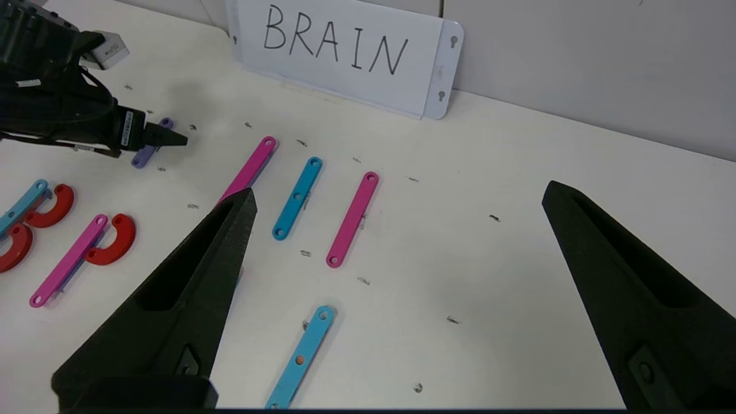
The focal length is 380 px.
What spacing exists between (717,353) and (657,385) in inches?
0.56

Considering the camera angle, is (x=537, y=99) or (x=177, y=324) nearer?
(x=177, y=324)

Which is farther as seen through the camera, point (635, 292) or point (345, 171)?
point (345, 171)

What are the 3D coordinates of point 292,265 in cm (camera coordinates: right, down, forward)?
(-9.1, 6.3, 43.7)

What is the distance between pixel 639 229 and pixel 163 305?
1.540ft

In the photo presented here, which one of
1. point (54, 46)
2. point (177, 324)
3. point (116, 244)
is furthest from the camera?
point (116, 244)

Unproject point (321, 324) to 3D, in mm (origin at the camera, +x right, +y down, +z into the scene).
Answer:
(-51, 119, 393)

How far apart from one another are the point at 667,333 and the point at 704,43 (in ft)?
1.327

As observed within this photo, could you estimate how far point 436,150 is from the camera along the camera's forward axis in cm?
47.9

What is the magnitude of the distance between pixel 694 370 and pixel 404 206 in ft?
1.257

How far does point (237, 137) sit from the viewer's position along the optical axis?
52.6cm

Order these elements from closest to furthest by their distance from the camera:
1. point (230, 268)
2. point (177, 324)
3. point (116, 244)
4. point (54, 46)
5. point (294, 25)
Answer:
point (177, 324) < point (230, 268) < point (54, 46) < point (116, 244) < point (294, 25)

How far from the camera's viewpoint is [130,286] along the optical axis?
0.450 metres

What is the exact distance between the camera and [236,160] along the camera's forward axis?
1.673 ft

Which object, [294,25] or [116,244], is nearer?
[116,244]

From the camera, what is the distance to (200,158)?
20.41 inches

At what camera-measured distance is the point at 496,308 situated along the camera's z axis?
0.390 meters

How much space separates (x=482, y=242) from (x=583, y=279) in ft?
1.050

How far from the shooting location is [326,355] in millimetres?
391

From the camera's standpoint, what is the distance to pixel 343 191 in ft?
1.542

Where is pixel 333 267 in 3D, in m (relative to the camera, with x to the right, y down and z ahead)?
(-0.042, 0.065, 0.427)

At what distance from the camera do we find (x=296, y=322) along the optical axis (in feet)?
1.341

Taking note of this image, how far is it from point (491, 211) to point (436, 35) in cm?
21.5
